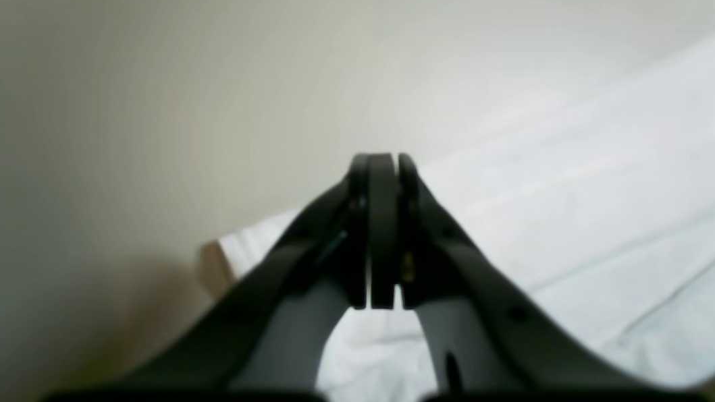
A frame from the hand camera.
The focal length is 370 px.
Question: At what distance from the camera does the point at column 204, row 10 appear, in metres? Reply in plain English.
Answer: I'd estimate 0.235 metres.

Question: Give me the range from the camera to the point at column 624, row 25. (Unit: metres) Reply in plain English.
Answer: Maybe 0.240 metres.

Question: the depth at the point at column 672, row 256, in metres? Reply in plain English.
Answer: The depth is 0.228 metres.

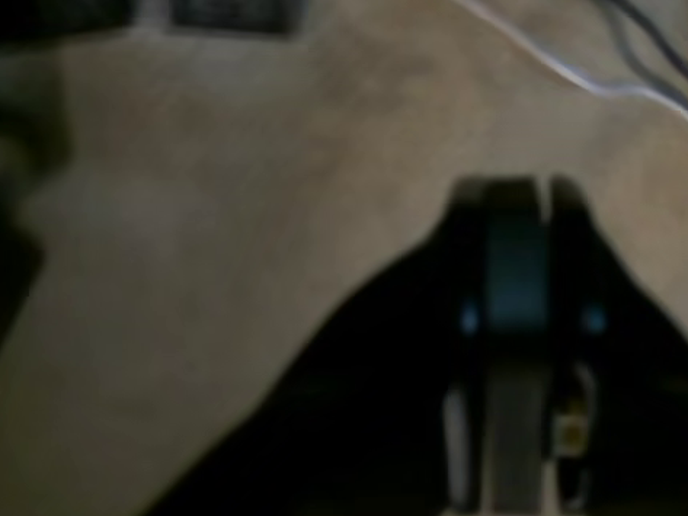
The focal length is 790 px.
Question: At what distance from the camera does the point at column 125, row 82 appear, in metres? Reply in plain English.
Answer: I'd estimate 0.613 metres.

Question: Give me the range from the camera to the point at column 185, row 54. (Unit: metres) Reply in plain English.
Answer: Maybe 0.592 metres.

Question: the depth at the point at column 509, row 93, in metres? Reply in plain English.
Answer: The depth is 0.568 metres.

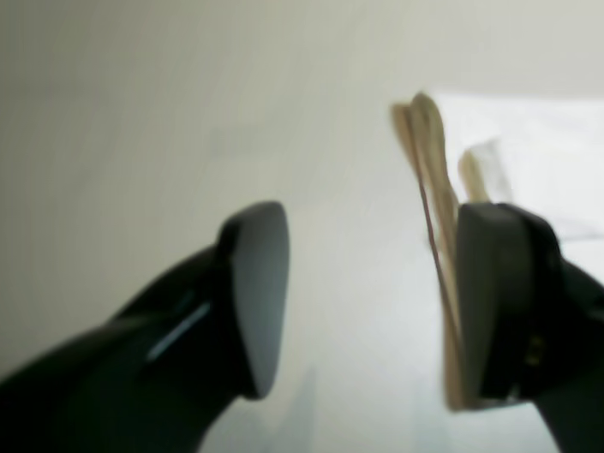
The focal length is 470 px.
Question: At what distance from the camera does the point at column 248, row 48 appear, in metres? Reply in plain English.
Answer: I'd estimate 0.282 metres.

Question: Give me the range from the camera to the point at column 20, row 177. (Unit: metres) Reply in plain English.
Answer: Maybe 0.238 metres.

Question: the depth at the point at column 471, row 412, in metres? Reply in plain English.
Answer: The depth is 0.222 metres.

